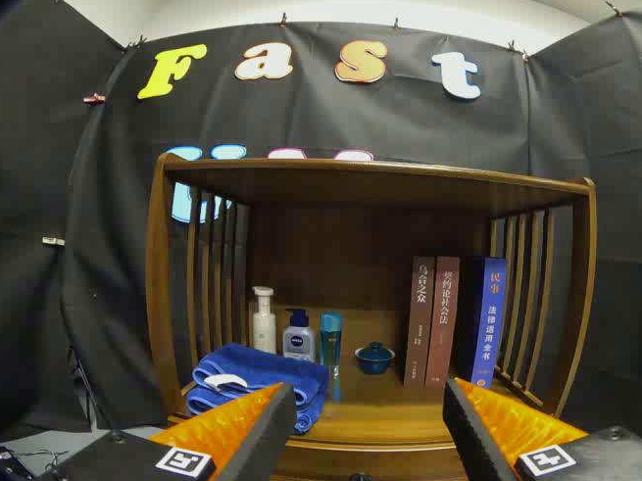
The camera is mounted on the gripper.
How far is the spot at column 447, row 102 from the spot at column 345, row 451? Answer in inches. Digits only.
46.1
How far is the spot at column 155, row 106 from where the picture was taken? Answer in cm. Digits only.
108.5
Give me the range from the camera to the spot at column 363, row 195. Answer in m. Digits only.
0.514
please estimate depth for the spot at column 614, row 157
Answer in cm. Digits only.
65.0
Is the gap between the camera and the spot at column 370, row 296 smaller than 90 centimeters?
yes
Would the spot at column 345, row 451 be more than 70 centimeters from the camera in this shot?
no
